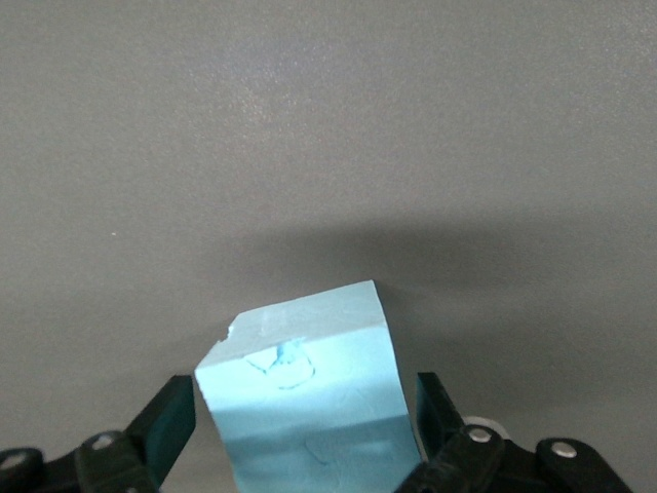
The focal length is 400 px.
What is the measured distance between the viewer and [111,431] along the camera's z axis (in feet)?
0.362

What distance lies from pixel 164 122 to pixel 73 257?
0.072m

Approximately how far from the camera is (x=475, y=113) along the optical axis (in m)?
0.158

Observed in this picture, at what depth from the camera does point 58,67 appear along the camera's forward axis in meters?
0.160

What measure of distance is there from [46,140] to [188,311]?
9.3cm

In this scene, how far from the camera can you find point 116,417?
18.3 centimetres

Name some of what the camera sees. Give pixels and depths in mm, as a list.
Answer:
- blue block (308, 411): 119 mm

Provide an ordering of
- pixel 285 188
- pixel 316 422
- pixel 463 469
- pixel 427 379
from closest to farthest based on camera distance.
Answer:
1. pixel 463 469
2. pixel 316 422
3. pixel 427 379
4. pixel 285 188

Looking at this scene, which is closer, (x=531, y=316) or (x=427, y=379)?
(x=427, y=379)

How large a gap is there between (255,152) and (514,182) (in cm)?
10.7

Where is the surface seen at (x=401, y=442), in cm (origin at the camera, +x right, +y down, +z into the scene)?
(2.1, 5.8, 12.0)

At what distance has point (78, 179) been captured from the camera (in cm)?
16.7

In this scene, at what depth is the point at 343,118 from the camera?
160 mm

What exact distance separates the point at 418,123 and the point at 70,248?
0.515 feet

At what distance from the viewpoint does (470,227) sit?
0.542ft

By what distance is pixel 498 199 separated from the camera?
0.163m

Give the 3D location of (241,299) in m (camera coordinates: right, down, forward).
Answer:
(-0.039, 0.021, 0.173)

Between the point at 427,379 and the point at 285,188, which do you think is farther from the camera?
the point at 285,188
